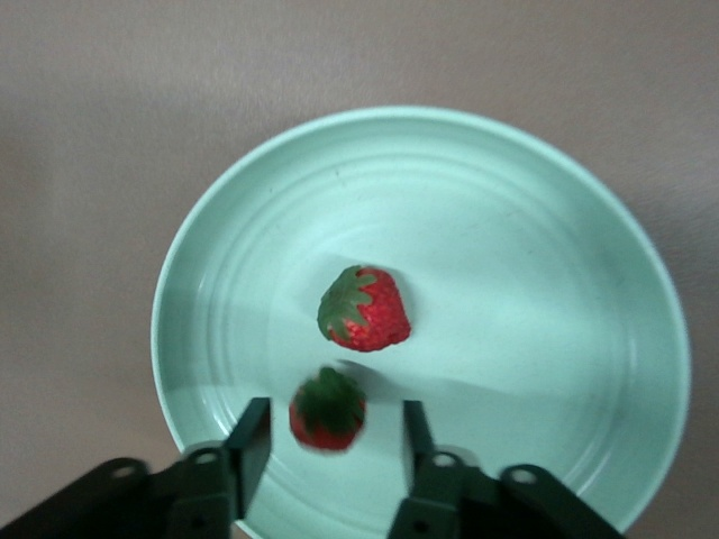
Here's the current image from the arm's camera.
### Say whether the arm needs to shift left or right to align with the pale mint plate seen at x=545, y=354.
right

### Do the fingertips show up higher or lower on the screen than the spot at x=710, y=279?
lower

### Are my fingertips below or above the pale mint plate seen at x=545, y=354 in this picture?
below

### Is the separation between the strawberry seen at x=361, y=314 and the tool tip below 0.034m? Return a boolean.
false

